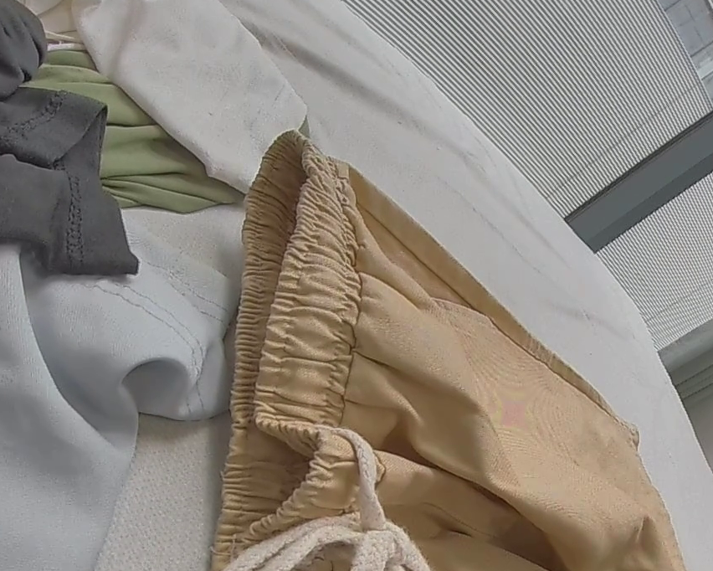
Q: Which is nearest the camera out of the spot at pixel (131, 100) and the spot at pixel (653, 454)?
A: The closer one is the spot at pixel (131, 100).
Q: For this image, determine the depth of the spot at pixel (241, 269).
A: I'd estimate 19.5 cm.
Q: Given the spot at pixel (554, 285) and the spot at pixel (291, 331), return the one closer to the camera.
A: That's the spot at pixel (291, 331).
